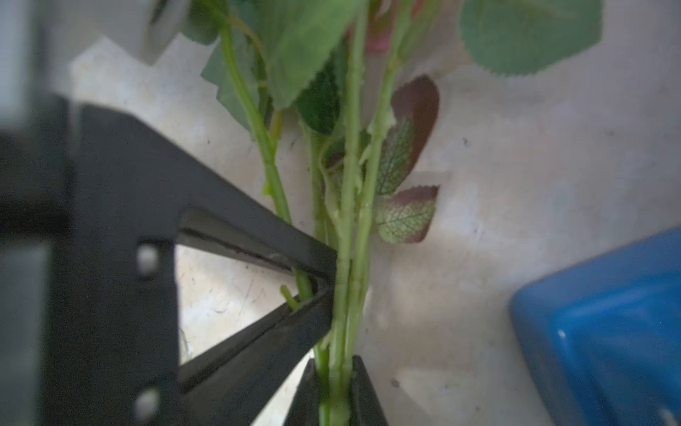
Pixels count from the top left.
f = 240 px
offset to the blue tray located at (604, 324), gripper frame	right by 60 millimeters / up by 44 millimeters / back by 24 millimeters
